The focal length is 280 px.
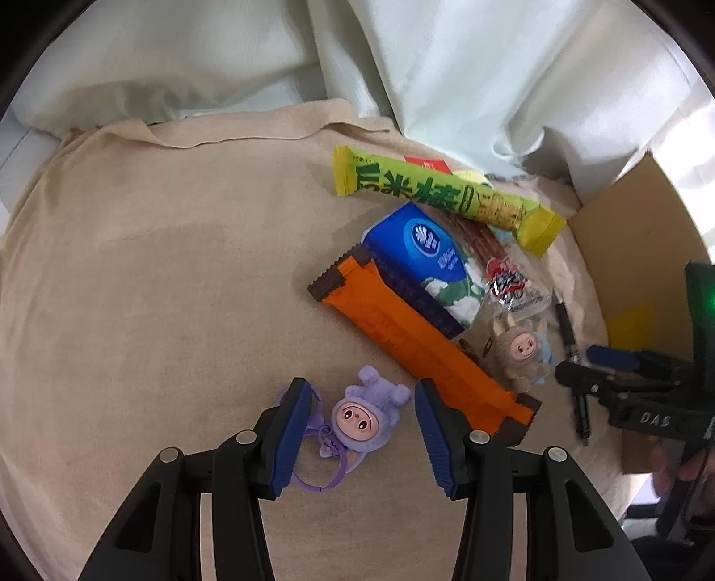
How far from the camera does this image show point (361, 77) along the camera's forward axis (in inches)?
8.50

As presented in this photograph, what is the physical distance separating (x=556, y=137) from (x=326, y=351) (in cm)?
35.1

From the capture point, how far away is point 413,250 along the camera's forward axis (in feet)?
0.446

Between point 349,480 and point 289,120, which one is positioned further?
point 289,120

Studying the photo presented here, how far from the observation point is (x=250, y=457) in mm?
66

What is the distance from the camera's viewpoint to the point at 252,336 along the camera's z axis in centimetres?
13.7

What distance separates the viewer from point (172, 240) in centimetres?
13.9

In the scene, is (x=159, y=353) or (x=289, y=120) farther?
(x=289, y=120)

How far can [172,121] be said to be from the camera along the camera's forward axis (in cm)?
17.1

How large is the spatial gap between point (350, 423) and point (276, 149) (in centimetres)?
20.9

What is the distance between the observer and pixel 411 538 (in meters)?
0.115

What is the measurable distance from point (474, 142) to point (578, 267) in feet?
0.642

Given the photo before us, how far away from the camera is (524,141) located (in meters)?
0.246

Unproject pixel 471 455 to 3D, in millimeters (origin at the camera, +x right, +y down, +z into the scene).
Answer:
(34, 44, 67)

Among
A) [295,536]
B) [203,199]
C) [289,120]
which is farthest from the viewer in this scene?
[289,120]

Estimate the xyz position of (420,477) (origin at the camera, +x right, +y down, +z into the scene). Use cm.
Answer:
(3.7, 9.9, 13.4)

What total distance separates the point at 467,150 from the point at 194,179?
0.280 meters

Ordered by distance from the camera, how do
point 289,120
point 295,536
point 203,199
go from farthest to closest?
point 289,120
point 203,199
point 295,536

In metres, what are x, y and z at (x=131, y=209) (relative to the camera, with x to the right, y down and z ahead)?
(-0.155, -0.066, 0.133)

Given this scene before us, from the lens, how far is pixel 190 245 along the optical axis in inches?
5.59

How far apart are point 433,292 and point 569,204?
0.342 m

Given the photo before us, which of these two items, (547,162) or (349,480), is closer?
(349,480)

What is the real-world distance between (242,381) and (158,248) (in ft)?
0.318
